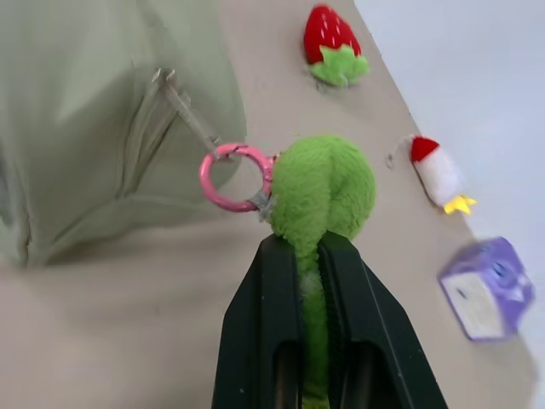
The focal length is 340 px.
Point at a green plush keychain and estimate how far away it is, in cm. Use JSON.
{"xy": [323, 185], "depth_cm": 8.5}
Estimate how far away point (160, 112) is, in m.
0.125
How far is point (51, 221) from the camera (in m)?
0.149
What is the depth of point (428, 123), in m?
0.552
